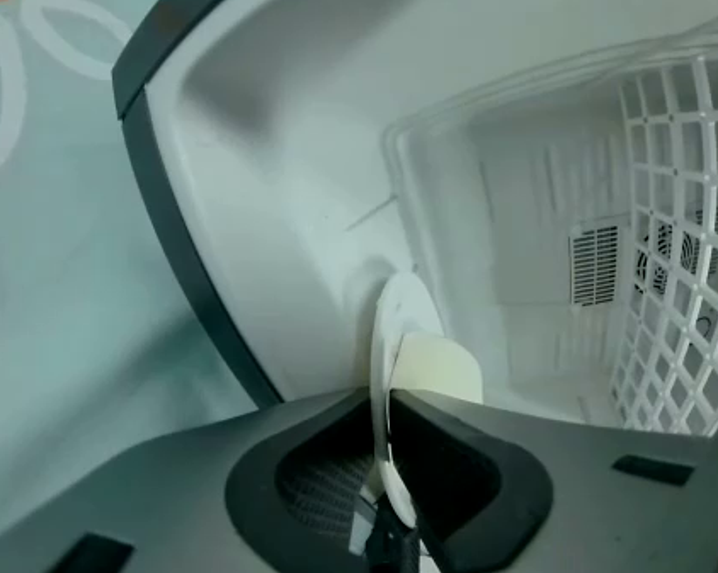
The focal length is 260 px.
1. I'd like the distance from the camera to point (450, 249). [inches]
9.2 in.
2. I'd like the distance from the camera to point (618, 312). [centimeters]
19.8 cm.
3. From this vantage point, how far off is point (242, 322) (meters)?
0.077 m.
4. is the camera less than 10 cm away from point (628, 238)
Nope.
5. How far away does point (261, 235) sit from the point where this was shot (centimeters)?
7.7 cm.
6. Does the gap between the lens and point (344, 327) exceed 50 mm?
Yep.
